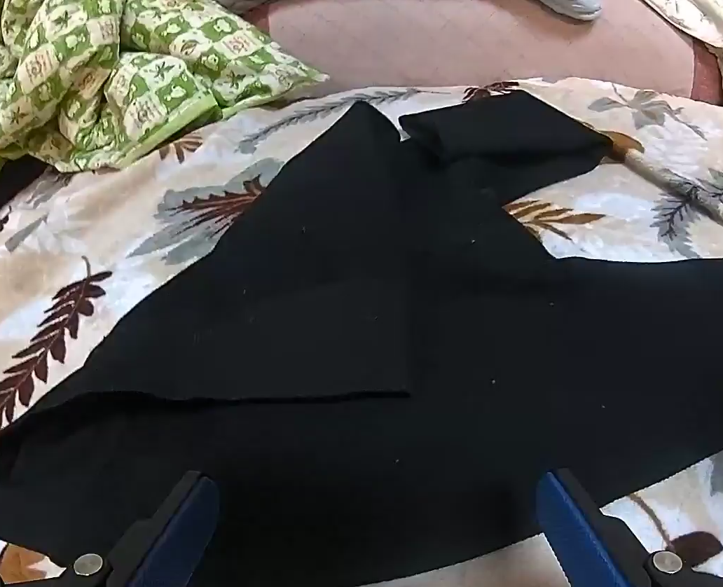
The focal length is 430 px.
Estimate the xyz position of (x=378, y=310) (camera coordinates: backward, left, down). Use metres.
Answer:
(-0.196, -0.008, 0.008)

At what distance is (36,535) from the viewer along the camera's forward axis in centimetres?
12.6

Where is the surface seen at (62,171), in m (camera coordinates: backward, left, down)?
(-0.476, 0.403, -0.182)

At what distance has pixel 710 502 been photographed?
0.11 meters

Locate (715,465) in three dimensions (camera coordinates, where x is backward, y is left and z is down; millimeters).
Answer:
(-117, -138, 61)

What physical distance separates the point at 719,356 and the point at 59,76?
2.052 ft

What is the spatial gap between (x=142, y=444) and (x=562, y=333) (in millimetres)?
189

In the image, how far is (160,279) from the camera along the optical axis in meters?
0.26

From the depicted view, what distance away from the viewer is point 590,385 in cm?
15.7

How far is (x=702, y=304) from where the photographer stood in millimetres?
177

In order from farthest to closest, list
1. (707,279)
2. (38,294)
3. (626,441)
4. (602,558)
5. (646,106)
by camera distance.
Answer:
1. (646,106)
2. (38,294)
3. (707,279)
4. (626,441)
5. (602,558)

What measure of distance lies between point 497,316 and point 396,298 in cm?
4.7

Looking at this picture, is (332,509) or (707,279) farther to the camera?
(707,279)

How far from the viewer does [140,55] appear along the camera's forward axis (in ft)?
1.39

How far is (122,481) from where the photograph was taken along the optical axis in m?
0.14

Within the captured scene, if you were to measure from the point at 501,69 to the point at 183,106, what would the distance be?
385 mm

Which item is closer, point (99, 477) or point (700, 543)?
point (700, 543)

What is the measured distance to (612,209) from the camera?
27.1cm

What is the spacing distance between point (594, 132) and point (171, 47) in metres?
0.46

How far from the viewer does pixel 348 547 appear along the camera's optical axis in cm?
12.6

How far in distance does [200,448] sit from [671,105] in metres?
0.61

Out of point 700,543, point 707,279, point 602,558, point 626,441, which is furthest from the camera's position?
point 707,279

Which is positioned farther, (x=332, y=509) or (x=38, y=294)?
(x=38, y=294)
